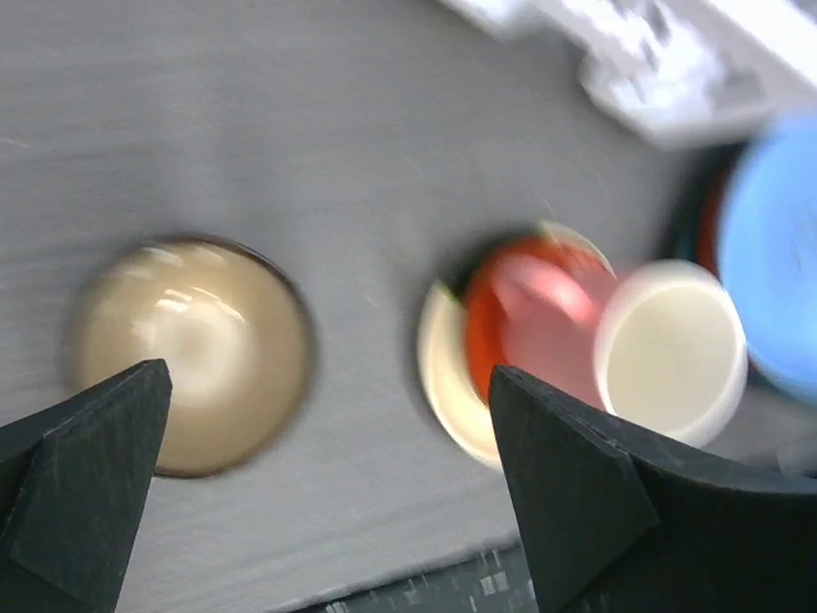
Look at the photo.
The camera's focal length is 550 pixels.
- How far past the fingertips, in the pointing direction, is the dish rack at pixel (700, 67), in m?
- About 0.189 metres.
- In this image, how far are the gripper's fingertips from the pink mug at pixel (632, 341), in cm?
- I estimate 20.3 centimetres.
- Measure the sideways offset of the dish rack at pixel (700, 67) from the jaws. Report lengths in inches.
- 7.4 inches to the right, roughly.
